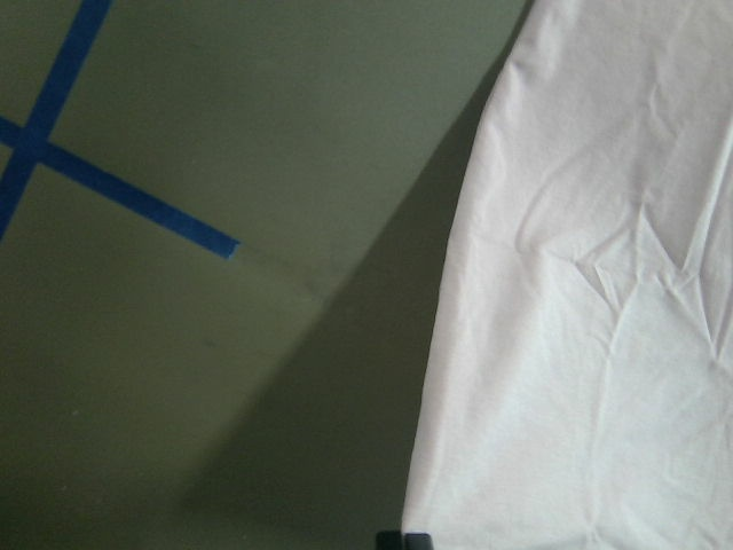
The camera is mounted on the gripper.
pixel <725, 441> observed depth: 28.3 centimetres
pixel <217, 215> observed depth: 24.0 centimetres
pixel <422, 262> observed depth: 25.1 centimetres
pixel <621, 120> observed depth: 24.5 centimetres
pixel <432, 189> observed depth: 24.5 centimetres
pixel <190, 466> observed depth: 26.2 centimetres
